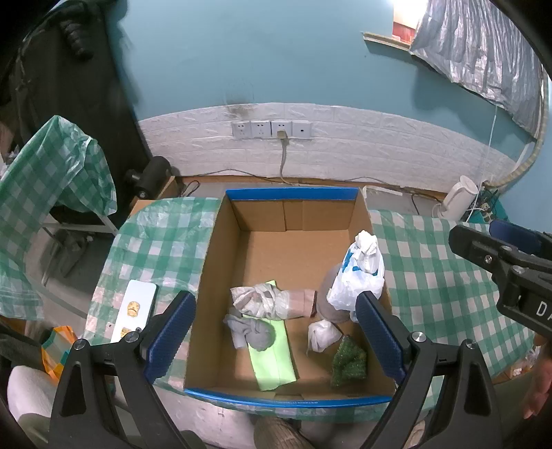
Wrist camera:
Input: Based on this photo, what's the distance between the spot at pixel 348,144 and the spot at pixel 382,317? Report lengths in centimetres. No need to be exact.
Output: The direct distance between the spot at pixel 348,144 and the spot at pixel 382,317 works out to 89 centimetres.
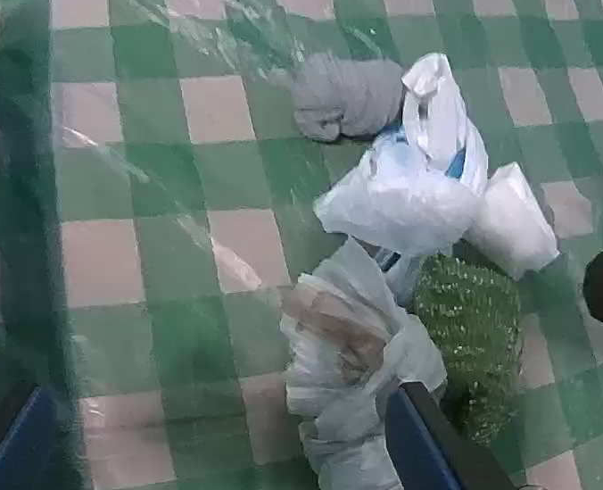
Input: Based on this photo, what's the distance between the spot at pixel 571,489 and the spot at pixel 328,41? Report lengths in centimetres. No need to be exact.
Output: The direct distance between the spot at pixel 571,489 and the spot at pixel 328,41 works out to 25 centimetres.
